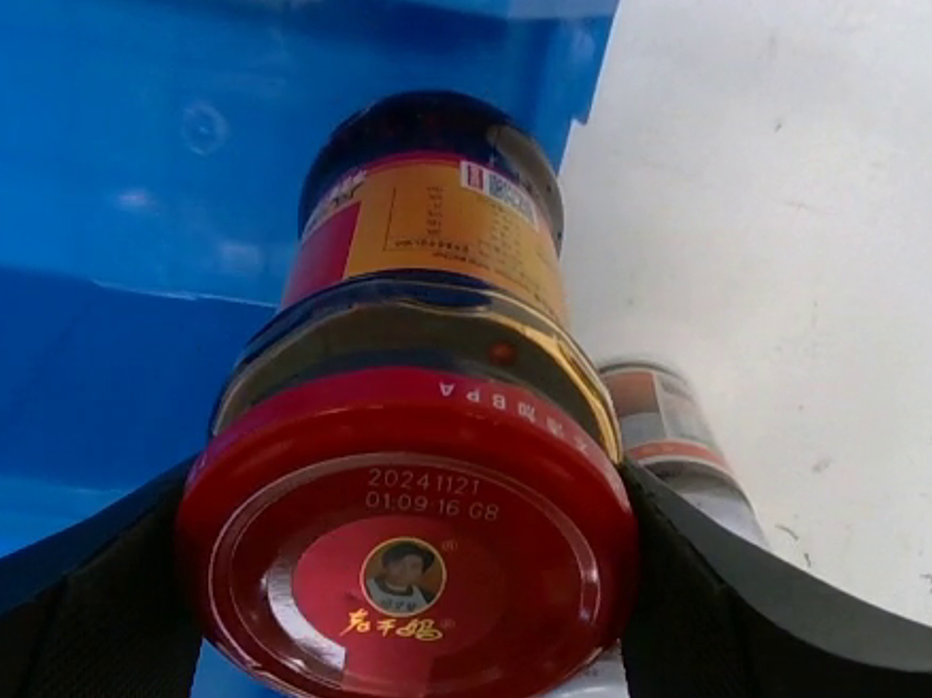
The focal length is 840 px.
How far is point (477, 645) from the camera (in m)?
0.122
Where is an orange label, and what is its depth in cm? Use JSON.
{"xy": [447, 215], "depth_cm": 15.3}
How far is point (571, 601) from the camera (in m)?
0.117
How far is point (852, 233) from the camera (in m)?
0.308
